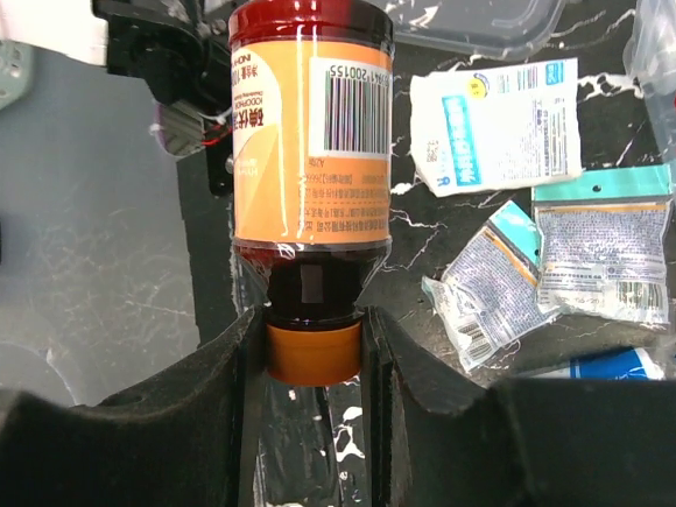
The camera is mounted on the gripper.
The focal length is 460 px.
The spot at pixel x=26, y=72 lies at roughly 23.8 in from the camera.
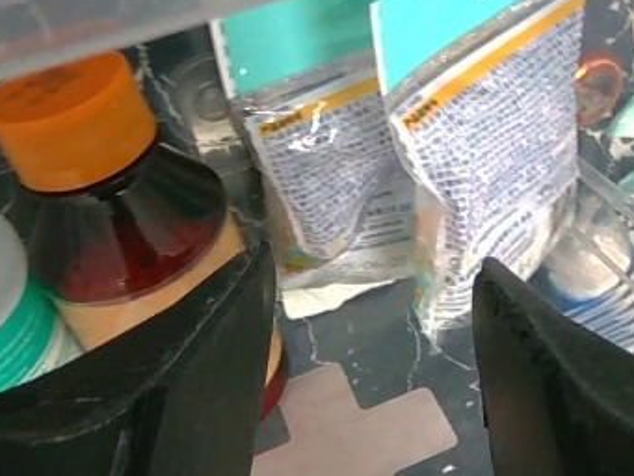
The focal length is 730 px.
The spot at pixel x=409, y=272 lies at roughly 8.1 in from the camera.
